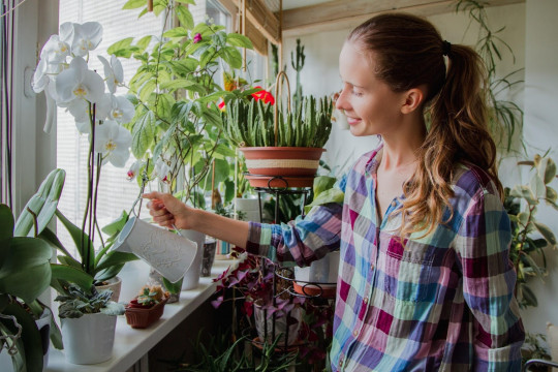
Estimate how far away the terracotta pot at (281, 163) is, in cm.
110.1
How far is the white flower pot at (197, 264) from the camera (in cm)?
129.8
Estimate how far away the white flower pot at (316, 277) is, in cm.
114.5
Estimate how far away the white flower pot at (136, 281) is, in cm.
129.0
